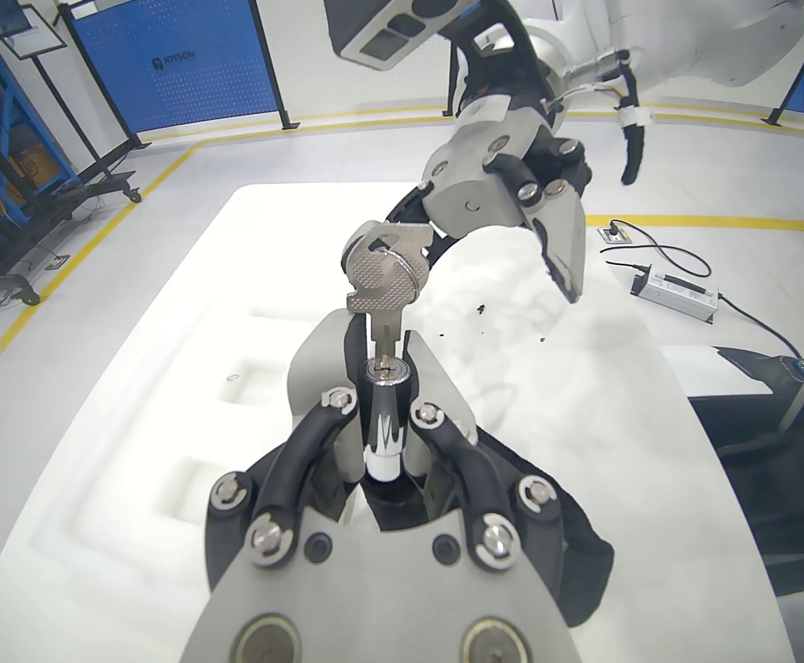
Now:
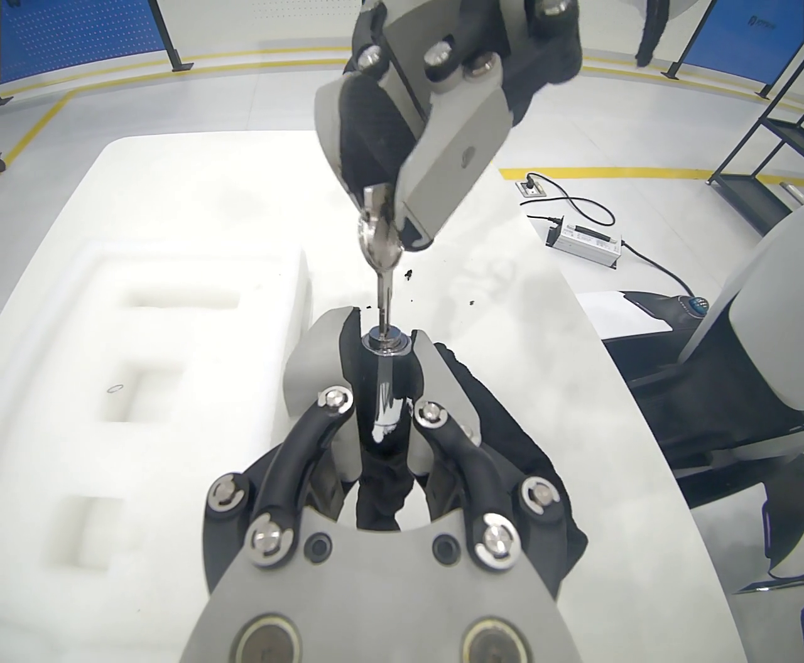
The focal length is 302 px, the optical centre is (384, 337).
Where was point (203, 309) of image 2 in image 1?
[304, 323]
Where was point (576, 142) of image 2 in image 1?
[667, 189]
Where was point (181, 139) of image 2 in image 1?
[294, 188]
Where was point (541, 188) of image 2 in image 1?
[626, 235]
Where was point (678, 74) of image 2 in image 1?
[779, 120]
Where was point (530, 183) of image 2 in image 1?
[614, 230]
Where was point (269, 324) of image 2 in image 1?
hidden
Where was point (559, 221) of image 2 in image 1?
[646, 269]
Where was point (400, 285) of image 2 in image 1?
[472, 319]
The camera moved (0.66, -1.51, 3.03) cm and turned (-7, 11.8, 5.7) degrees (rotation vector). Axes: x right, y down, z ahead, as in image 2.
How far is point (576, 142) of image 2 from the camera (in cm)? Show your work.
Match in image 1: (667, 189)
Lens distortion: too large to triangulate
Estimated depth ≈ 176.2 cm
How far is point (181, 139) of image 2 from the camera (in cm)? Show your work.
Match in image 1: (294, 188)
Lens distortion: too large to triangulate
Estimated depth ≈ 43.6 cm
